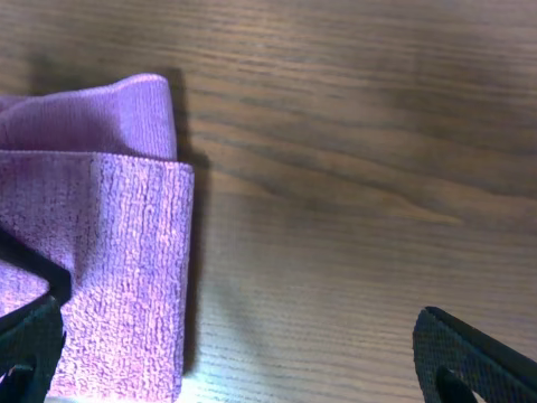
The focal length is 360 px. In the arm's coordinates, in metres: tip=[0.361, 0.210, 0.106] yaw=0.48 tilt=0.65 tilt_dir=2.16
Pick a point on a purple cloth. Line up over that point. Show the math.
Purple cloth: pixel (64, 166)
Spot straight below the gripper: (251, 305)
Error right in the picture ≈ -0.101 m
Error up in the picture ≈ 0.073 m
Picture right, in the arm's axes = (cos(yaw), sin(yaw)) = (cos(0.48), sin(0.48)) = (0.887, 0.462)
Picture up, in the arm's axes = (-sin(yaw), cos(yaw)) = (-0.462, 0.887)
Move = error right * picture right + error up * picture up = -0.101 * (0.887, 0.462) + 0.073 * (-0.462, 0.887) = (-0.123, 0.018) m
Goal = tip + move = (0.361, 0.210) + (-0.123, 0.018) = (0.238, 0.228) m
Distance to move = sqrt((-0.123)^2 + 0.018^2) = 0.124 m
Lined up already (within 0.02 m)? 0.124 >= 0.02, so no
